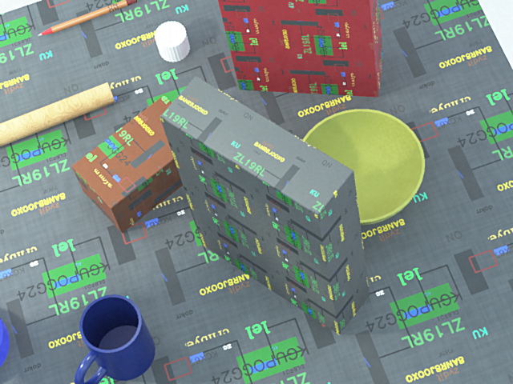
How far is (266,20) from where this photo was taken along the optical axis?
1.625 meters

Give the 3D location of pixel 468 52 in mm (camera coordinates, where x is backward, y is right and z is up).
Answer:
(-1751, 247, 163)

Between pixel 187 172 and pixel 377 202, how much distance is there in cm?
26.4

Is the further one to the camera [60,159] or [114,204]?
[60,159]

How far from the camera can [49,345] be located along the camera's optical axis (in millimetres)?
1638

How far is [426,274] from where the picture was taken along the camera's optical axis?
1.625 m

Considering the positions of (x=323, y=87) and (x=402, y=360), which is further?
(x=323, y=87)

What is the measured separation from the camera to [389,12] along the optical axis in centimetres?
179.0

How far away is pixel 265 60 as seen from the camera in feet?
5.569

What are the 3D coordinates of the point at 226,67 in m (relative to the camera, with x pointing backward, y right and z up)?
(-1.781, -0.036, 0.148)

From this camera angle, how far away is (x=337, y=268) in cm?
148.0

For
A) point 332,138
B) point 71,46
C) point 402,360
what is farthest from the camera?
point 71,46

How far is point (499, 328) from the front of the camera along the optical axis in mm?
1585

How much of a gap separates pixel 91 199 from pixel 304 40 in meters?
0.304

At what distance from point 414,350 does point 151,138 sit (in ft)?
1.228

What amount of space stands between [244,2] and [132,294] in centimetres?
34.4

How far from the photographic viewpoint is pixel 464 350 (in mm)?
1578
